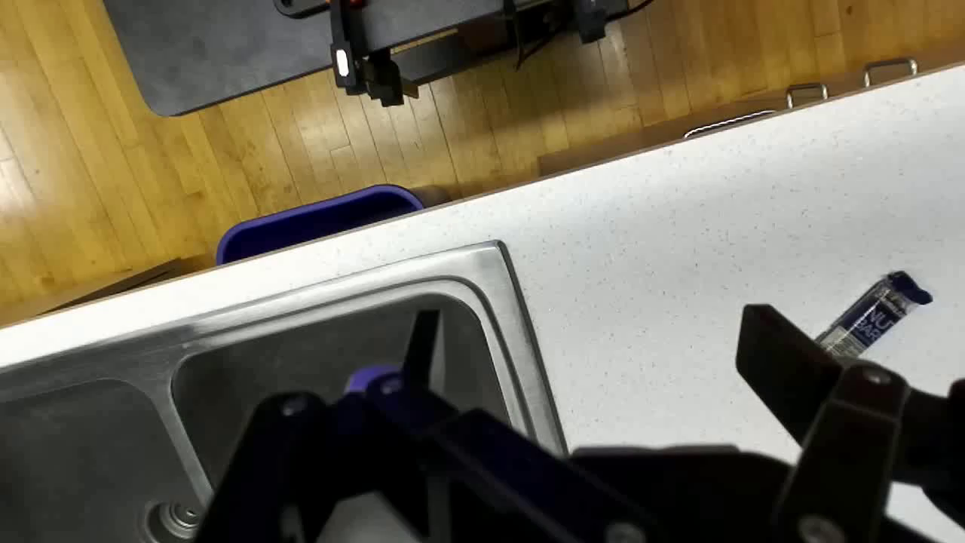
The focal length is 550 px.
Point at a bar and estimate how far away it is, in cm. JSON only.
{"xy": [874, 316], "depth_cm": 50.6}
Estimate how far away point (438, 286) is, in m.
0.55
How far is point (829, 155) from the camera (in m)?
0.49
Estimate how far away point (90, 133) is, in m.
1.43
